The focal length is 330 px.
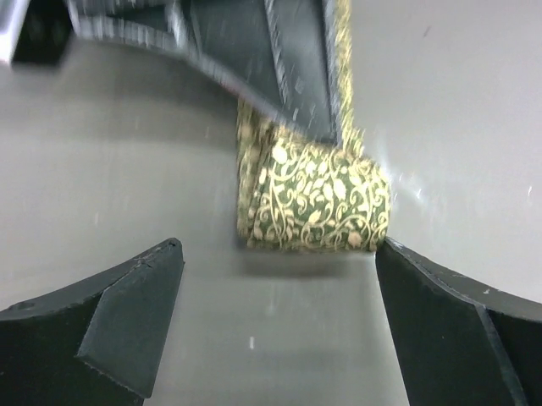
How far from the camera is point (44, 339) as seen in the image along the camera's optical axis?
6.3 centimetres

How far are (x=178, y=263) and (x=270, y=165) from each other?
6.1cm

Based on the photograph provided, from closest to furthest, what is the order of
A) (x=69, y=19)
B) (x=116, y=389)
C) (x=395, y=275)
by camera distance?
(x=116, y=389)
(x=395, y=275)
(x=69, y=19)

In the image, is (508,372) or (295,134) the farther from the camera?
(295,134)

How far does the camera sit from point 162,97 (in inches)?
7.22

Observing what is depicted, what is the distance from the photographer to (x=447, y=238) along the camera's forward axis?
169mm

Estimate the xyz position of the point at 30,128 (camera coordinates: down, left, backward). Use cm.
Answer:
(-4.0, 13.1, -17.5)

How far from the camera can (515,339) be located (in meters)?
0.060

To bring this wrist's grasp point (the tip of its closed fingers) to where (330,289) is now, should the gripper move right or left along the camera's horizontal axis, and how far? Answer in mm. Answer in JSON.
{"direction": "right", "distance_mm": 26}

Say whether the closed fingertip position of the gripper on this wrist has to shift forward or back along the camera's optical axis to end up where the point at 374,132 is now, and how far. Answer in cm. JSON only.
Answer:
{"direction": "forward", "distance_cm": 3.4}

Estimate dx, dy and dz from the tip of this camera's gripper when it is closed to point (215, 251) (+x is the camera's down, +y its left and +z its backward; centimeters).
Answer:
(0.4, 3.0, -1.3)

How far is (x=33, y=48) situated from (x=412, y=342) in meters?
0.208

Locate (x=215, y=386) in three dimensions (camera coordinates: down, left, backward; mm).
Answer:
(81, 27, -146)

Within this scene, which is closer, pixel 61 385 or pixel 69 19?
pixel 61 385

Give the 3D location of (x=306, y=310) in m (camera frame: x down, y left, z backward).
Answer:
(0.051, -0.015, -0.156)

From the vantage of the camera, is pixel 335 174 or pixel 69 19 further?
pixel 69 19

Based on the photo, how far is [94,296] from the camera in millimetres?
83

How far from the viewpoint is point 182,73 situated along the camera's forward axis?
188 millimetres

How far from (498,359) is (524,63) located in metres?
0.209

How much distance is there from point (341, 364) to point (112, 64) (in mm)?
201

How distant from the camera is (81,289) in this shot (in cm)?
8.8

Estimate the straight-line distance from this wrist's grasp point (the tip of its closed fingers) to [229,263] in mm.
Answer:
28

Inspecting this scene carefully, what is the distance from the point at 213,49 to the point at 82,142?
0.091 metres

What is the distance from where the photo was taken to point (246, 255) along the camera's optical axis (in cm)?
16.2

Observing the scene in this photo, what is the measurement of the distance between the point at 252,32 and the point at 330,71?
0.037m

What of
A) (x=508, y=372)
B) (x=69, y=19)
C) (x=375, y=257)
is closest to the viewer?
(x=508, y=372)

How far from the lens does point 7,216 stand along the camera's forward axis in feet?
0.532
